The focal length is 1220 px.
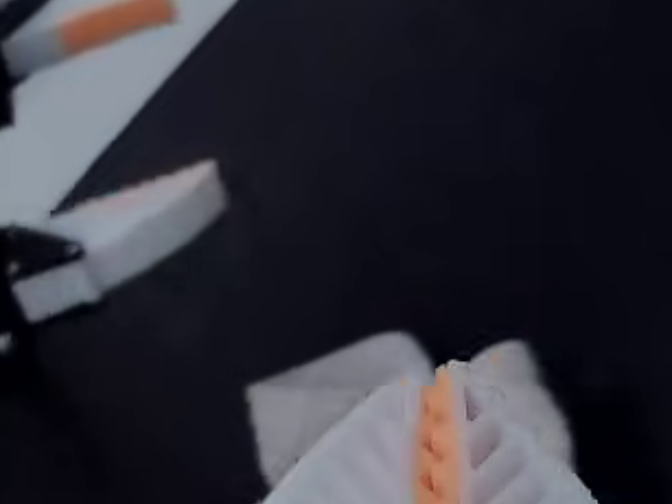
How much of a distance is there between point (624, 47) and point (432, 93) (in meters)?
0.081

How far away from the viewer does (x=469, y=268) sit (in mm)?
389

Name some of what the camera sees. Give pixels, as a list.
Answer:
- towel (325, 402)

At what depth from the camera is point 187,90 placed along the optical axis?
1.798 ft

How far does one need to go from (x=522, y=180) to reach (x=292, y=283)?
10.3 cm

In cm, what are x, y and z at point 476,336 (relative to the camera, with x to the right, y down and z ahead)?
(4.4, 2.6, 37.8)

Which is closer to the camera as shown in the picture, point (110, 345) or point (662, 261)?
point (662, 261)

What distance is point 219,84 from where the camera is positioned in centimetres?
53.1

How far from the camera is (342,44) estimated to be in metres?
0.480

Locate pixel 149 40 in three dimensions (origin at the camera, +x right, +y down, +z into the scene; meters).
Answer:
(-0.093, -0.104, 0.591)

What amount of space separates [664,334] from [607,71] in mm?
95

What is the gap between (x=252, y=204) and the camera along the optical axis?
0.481 metres

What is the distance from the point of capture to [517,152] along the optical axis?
39.3 centimetres

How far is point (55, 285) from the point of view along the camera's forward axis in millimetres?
297

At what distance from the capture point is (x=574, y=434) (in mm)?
338

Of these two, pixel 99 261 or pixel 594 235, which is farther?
pixel 594 235

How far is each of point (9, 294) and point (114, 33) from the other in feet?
0.369

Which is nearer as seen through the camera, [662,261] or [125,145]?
[662,261]
